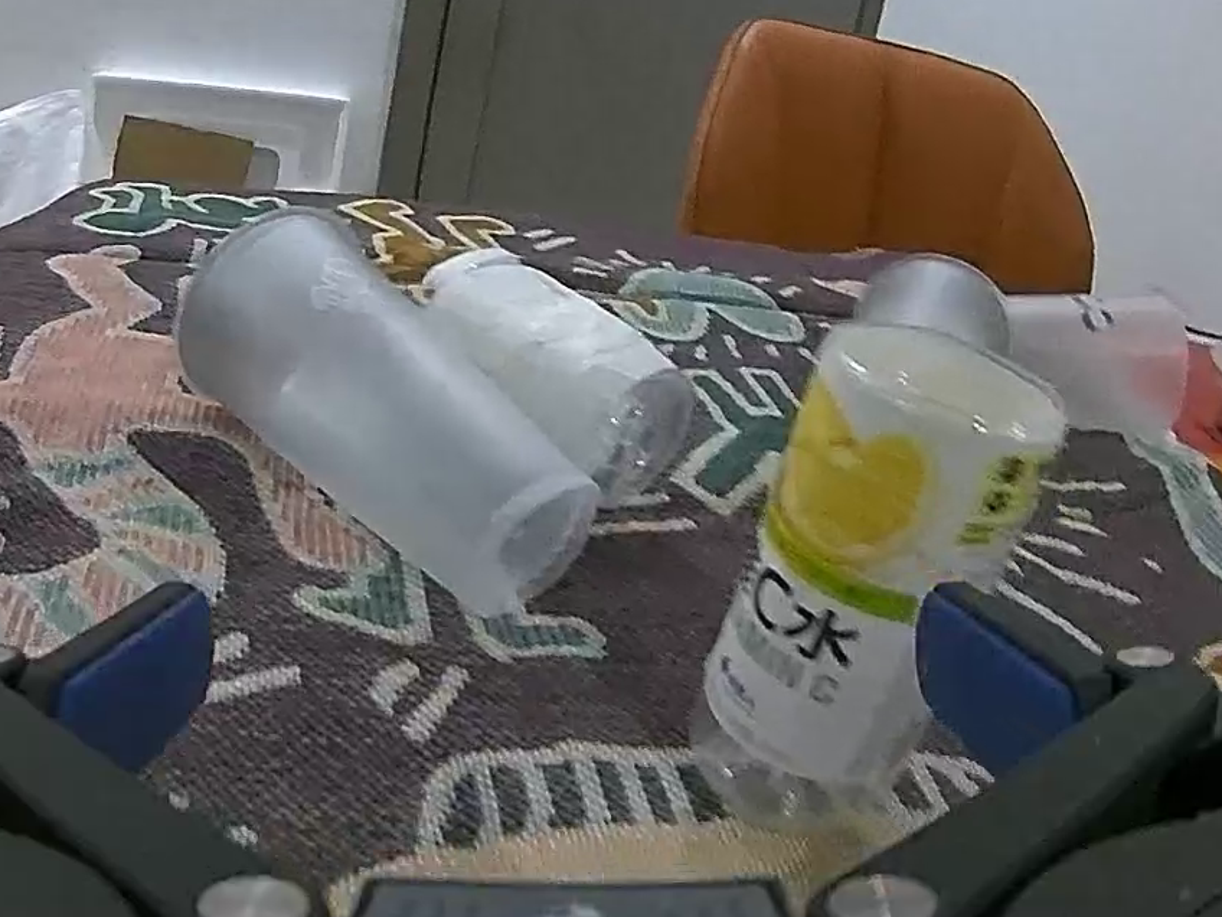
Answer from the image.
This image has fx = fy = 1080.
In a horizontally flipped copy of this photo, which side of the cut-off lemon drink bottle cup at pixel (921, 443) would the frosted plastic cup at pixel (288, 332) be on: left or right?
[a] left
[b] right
[b] right
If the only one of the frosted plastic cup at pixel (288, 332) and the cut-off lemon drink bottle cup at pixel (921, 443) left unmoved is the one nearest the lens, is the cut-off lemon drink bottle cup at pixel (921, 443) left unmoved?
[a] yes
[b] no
[a] yes
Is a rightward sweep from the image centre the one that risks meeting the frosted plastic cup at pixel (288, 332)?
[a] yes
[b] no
[b] no
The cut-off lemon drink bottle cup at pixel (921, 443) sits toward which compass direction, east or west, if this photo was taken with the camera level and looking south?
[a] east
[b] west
[b] west
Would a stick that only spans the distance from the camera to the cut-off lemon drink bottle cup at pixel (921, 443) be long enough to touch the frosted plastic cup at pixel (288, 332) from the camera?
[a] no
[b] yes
[a] no
